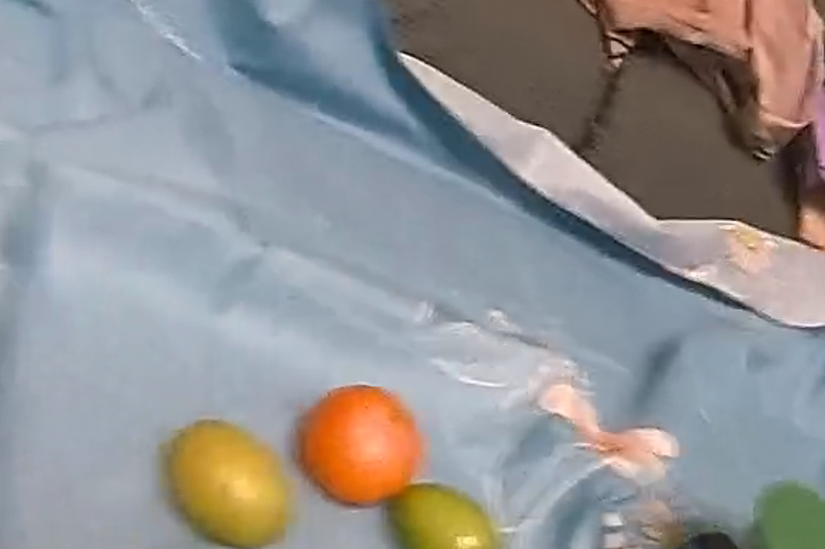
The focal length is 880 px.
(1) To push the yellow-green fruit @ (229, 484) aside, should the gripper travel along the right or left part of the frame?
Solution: left
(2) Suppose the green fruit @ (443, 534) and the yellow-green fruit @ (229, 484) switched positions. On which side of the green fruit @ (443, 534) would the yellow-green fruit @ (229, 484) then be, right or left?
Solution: right
